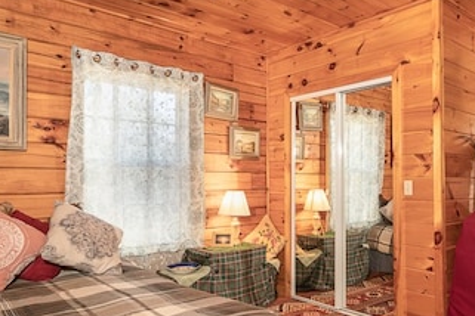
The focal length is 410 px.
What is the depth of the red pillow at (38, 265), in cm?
208.6
